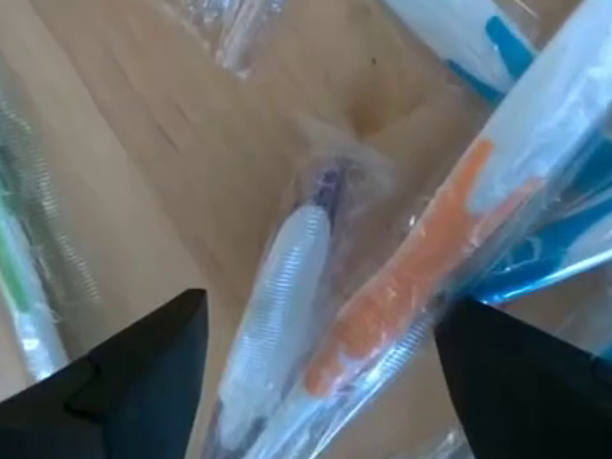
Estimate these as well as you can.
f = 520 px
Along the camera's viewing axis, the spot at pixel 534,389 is 76 millimeters out.
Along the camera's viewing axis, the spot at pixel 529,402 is 77 millimeters out.
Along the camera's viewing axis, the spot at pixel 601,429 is 63 millimeters out.
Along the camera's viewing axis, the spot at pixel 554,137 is 88 millimeters out.
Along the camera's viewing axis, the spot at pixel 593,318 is 109 millimeters out.
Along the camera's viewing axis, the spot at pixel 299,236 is 109 millimeters out.
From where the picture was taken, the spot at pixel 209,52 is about 108 millimeters away.
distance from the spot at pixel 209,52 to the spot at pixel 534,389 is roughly 86 millimeters
